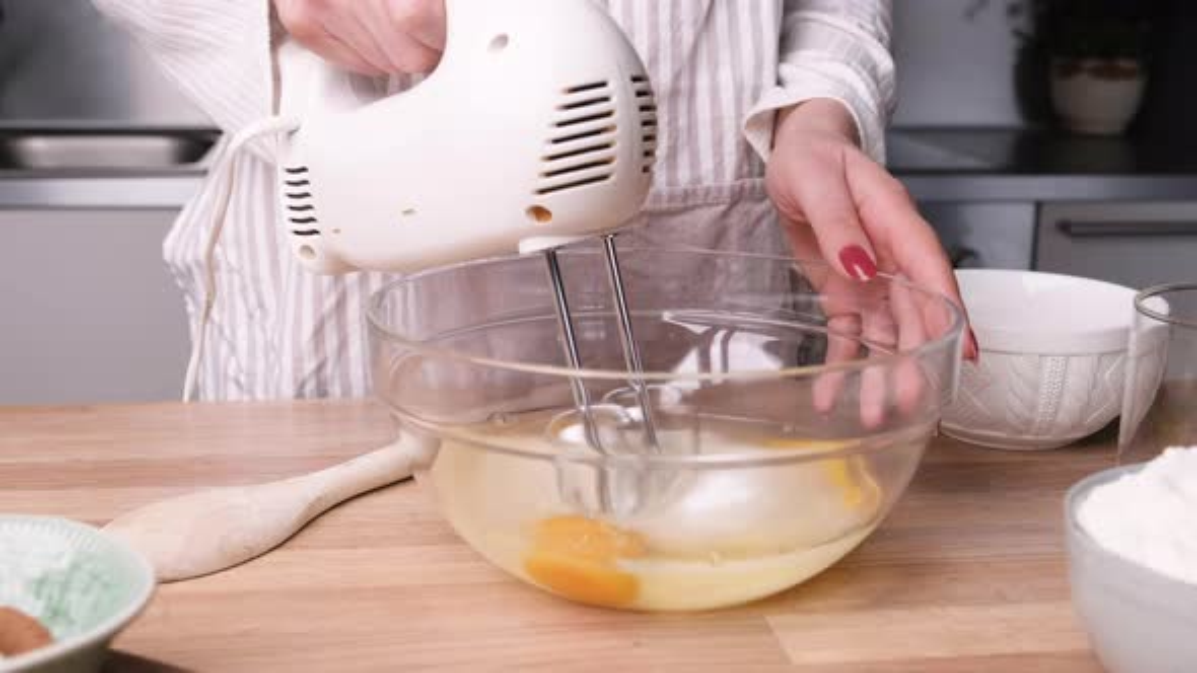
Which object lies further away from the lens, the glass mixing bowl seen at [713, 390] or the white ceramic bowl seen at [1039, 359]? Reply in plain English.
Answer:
The white ceramic bowl is the more distant one.
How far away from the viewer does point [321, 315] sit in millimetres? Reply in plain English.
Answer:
Roughly 1355 millimeters.
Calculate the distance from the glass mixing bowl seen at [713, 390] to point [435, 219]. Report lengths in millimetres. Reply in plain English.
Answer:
Looks like 148 millimeters.
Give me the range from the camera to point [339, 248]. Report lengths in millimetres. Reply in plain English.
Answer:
Its depth is about 1008 millimeters.
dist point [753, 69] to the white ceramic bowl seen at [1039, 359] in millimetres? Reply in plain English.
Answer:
About 340 millimeters.
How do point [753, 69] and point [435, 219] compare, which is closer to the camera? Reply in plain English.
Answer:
That would be point [435, 219].
